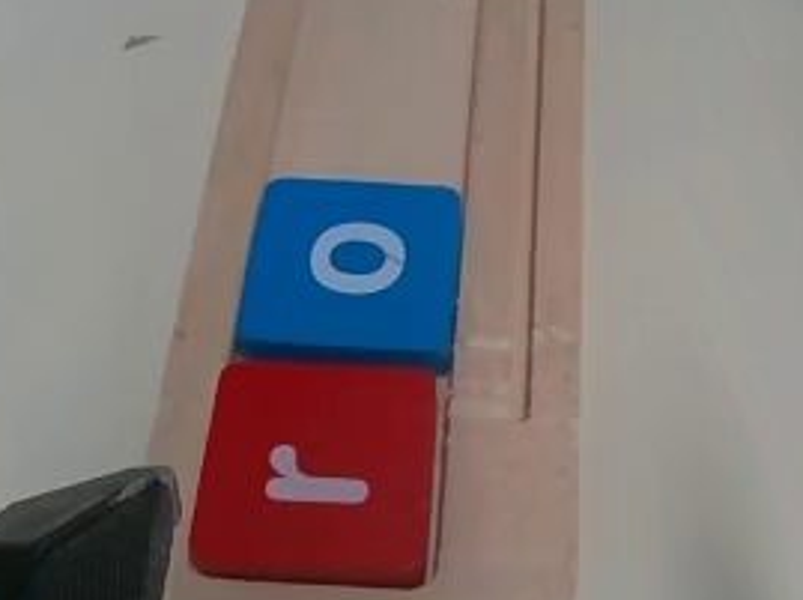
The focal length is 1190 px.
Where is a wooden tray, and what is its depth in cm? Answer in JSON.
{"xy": [413, 13], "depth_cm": 19.6}
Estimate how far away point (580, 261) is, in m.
0.169
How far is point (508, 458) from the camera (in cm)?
15.1
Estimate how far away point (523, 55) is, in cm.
18.9
